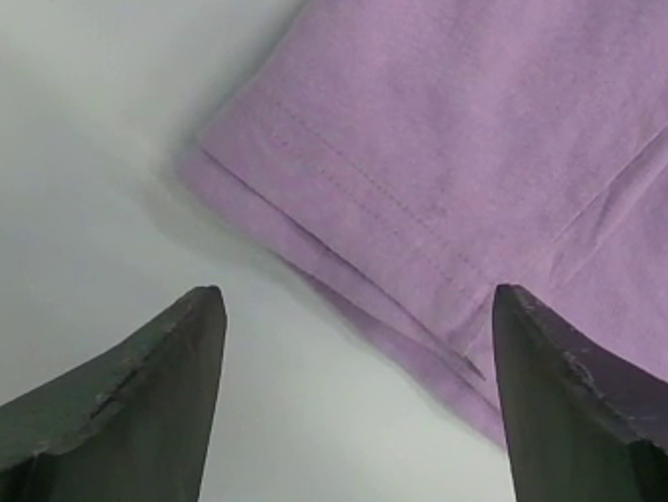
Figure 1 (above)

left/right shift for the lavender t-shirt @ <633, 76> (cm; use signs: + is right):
7.2
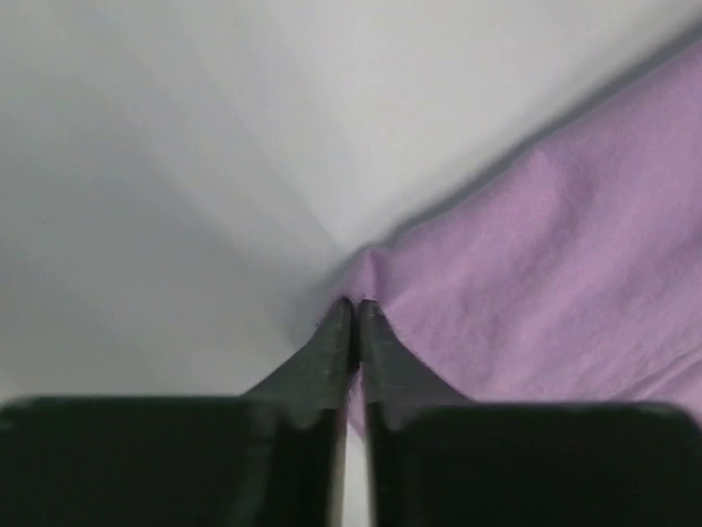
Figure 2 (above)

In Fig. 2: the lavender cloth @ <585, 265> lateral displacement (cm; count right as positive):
7.3
